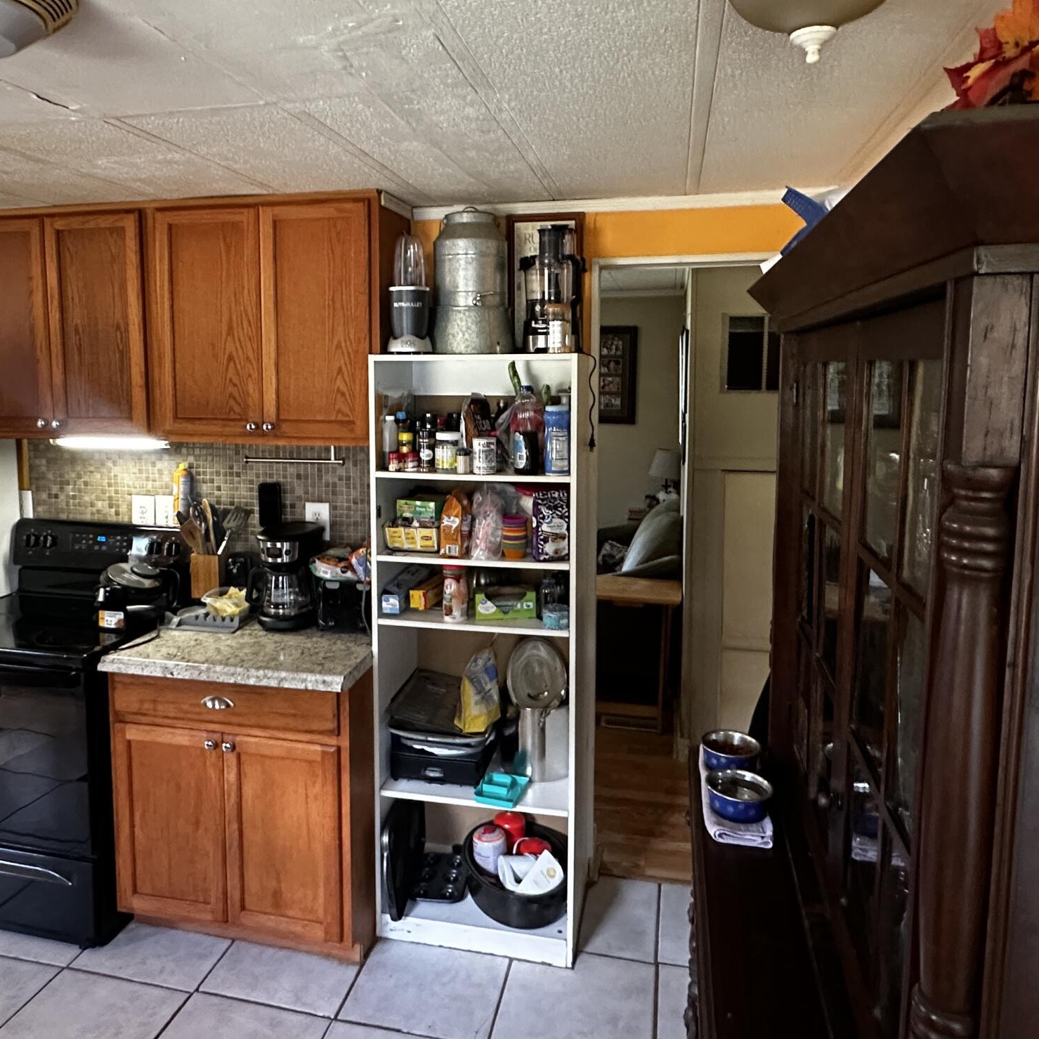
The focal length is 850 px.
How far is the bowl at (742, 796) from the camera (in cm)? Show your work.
Edge pixels: (708, 794), (772, 794)
Real span ≈ 12.2 cm
Span in the image = 772 - 708 = 64 px
Depth = focal length × real span / span in the image = 850 × 12.2 / 64 = 162.0 cm
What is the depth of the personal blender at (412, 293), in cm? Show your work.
Edge pixels: (409, 234), (409, 353)
Real span ≈ 37.0 cm
Span in the image = 353 - 234 = 119 px
Depth = focal length × real span / span in the image = 850 × 37.0 / 119 = 264.3 cm
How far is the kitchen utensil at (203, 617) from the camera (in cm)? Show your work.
Edge pixels: (174, 614), (246, 623)
Real span ≈ 25.1 cm
Span in the image = √((246 - 174)² + (623 - 614)²) = 73 px
Depth = focal length × real span / span in the image = 850 × 25.1 / 73 = 292.3 cm
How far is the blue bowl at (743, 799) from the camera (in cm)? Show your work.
Edge pixels: (708, 796), (772, 796)
Real span ≈ 12.1 cm
Span in the image = 772 - 708 = 64 px
Depth = focal length × real span / span in the image = 850 × 12.1 / 64 = 160.7 cm
